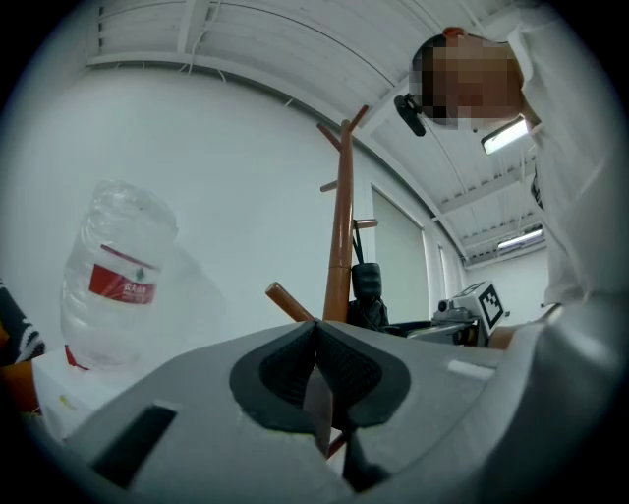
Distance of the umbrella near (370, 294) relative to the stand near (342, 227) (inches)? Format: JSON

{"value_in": 4.2}

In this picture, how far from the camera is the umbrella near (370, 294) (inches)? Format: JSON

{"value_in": 7.0}

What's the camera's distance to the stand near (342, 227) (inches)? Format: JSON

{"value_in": 8.9}

